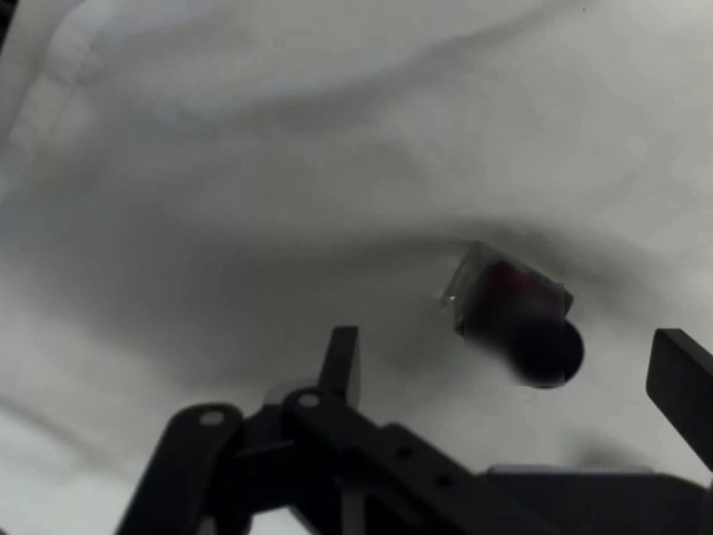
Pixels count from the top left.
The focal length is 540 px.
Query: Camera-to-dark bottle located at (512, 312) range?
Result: Roughly 12.8 cm.
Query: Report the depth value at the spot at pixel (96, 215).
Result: Roughly 20.1 cm.
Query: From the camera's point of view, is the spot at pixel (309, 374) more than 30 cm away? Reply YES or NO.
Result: NO.
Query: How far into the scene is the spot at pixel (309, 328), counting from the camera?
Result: Roughly 20.3 cm.
